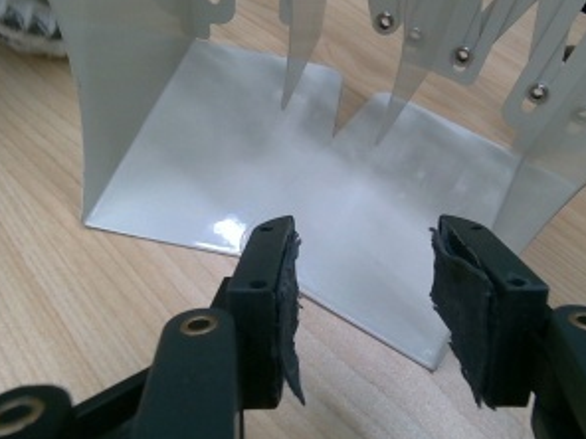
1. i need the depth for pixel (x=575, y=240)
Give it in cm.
about 18.5 cm
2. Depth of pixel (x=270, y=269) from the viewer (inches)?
about 3.1 in
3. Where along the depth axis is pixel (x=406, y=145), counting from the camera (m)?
about 0.212 m
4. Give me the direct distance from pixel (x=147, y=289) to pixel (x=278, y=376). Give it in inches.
about 3.4 in
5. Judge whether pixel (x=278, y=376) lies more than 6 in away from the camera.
no
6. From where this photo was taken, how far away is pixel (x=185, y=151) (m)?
about 0.191 m
